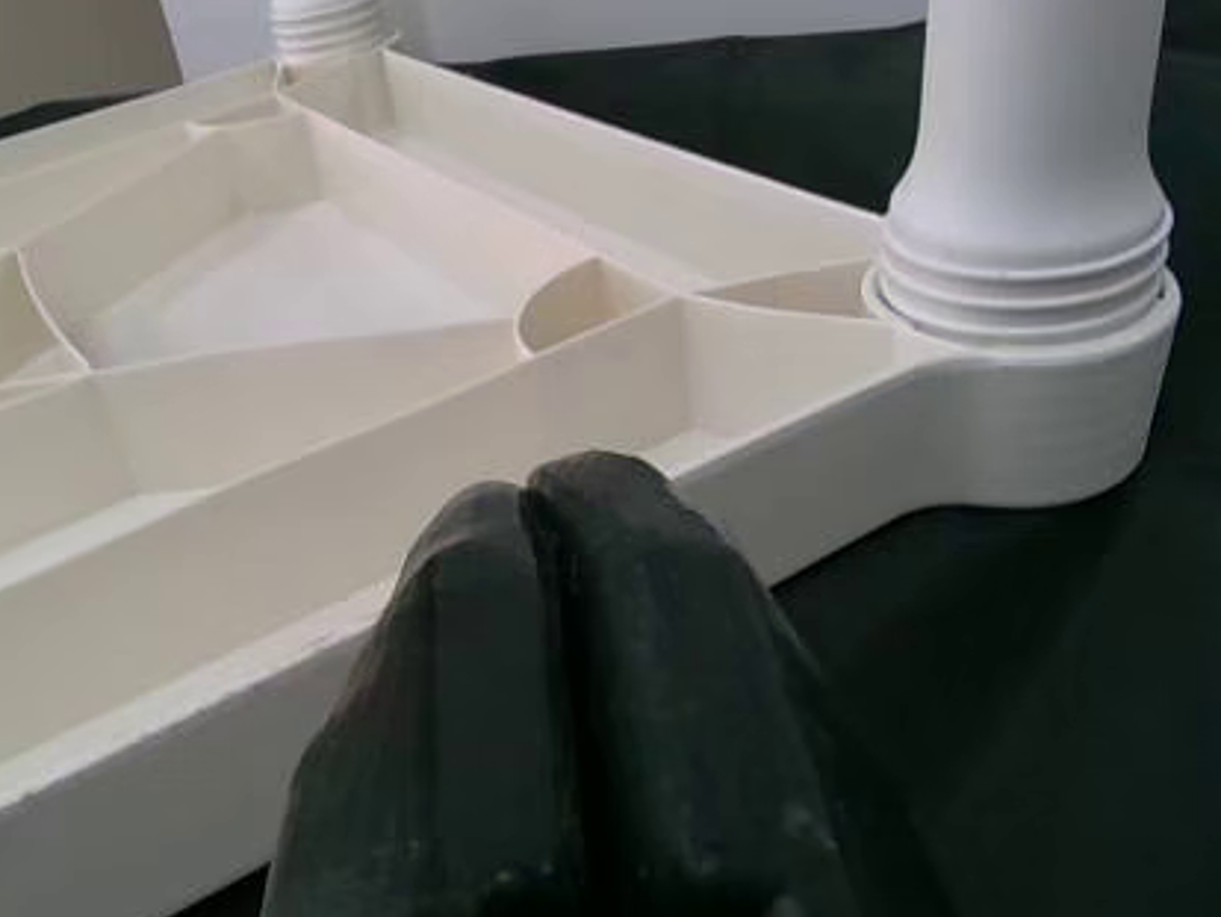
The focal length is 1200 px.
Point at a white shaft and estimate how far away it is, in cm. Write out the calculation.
Location: (1027, 219)
Edges: (931, 12), (1160, 28)
Span in pixels = sqrt((1160 - 931)**2 + (28 - 12)**2) = 230 px
Real span ~ 3.2 cm
Distance = focal length * real span / span in pixels = 1200 * 3.2 / 230 = 16.7 cm
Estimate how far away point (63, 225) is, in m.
0.331
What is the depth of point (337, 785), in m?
0.064
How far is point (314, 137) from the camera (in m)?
0.373
